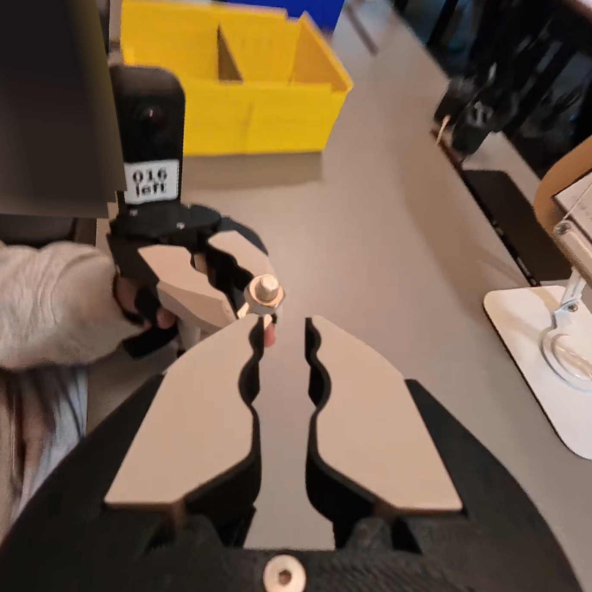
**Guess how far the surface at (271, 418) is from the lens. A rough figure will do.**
33 centimetres or so.

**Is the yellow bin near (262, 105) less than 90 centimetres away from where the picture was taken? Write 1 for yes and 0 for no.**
1

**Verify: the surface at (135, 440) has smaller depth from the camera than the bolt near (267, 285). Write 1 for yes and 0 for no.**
1

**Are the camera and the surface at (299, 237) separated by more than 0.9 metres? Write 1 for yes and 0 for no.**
0

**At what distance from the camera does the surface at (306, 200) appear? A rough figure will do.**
53 centimetres from the camera.

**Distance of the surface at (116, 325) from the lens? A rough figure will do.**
About 29 centimetres from the camera.

